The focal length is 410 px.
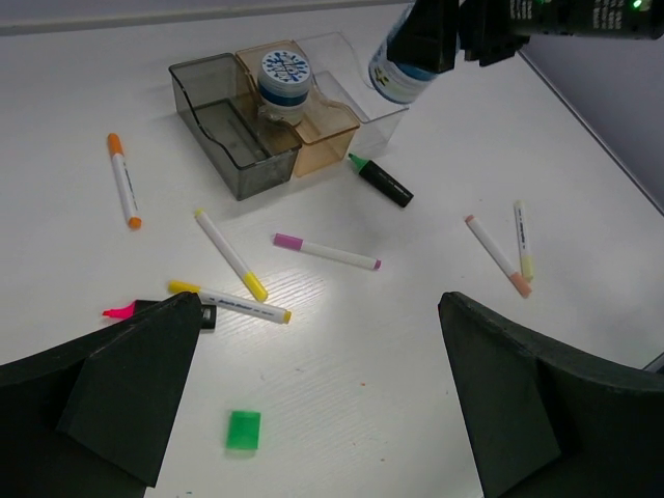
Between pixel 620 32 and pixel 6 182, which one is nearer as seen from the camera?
pixel 620 32

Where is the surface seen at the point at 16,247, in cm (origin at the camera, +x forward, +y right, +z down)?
(37.9, -30.1, -0.7)

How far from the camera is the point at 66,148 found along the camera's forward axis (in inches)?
17.31

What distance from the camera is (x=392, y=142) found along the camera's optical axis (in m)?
0.57

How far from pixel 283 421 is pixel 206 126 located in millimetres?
357

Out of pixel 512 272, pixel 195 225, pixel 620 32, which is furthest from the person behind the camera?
pixel 512 272

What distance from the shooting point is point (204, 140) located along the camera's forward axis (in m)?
0.46

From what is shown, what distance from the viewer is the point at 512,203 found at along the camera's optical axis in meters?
0.57

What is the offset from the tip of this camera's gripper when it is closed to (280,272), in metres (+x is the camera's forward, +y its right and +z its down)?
(0.285, -0.052, 0.002)

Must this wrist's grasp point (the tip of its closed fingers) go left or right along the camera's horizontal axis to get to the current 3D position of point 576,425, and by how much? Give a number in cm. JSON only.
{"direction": "right", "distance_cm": 4.6}

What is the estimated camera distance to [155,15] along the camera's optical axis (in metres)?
0.58

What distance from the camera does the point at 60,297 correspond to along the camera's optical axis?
0.37 m

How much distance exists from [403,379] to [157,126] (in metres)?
0.40

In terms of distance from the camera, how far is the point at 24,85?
1.525ft

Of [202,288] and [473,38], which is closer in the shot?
[473,38]

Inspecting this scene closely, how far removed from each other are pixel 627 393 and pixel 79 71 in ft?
2.02

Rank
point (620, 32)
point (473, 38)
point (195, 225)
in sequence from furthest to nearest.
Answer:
point (195, 225)
point (473, 38)
point (620, 32)

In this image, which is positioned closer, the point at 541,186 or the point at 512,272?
the point at 512,272

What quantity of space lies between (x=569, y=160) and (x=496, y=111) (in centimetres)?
14.0

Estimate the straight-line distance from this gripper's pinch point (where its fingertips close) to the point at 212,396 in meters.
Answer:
0.26

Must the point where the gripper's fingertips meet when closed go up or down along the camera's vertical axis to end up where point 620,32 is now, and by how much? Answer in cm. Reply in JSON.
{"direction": "up", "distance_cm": 15.7}

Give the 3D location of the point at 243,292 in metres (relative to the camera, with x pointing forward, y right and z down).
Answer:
(0.414, -0.093, 0.038)

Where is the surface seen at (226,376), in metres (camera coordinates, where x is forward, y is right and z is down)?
(0.374, -0.100, 0.112)

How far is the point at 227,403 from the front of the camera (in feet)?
1.19

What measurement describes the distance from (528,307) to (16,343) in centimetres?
53.1

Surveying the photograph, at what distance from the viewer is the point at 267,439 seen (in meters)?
0.36

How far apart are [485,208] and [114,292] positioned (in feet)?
1.50
